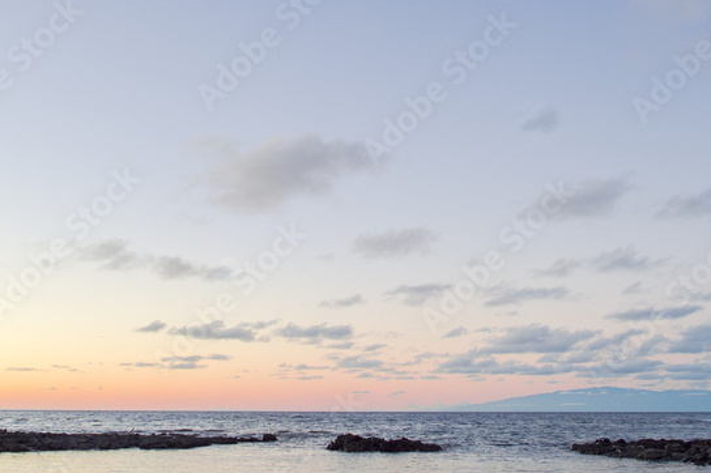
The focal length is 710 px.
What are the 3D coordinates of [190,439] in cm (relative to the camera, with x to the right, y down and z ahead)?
(-1231, 1517, 5165)

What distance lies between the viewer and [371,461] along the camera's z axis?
37.7m

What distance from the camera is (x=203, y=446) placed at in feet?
159

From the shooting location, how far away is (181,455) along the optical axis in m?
40.6

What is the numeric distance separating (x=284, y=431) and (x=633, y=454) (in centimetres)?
3855

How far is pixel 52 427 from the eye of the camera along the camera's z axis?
78068 mm

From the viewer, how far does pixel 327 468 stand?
33349 millimetres

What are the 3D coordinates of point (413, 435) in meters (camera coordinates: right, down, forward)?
(5.49, 18.93, 65.86)

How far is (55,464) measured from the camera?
33479mm

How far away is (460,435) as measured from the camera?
2505 inches

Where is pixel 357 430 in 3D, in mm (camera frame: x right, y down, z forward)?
(195, 20872, 74566)

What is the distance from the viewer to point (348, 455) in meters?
42.9

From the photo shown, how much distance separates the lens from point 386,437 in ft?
210
